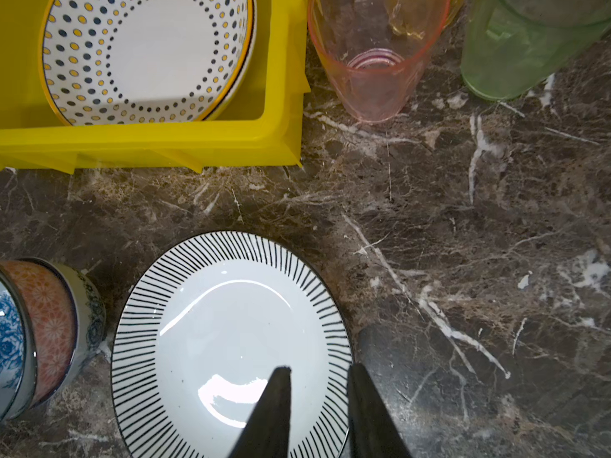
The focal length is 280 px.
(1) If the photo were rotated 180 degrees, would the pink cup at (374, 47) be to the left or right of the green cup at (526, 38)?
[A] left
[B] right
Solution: B
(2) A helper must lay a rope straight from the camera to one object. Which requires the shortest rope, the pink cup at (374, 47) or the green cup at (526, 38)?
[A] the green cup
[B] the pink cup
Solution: A
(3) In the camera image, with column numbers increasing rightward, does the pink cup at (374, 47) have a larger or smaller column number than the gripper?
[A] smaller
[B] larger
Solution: B
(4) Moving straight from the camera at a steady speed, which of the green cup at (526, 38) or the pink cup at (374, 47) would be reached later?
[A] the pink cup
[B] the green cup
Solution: A
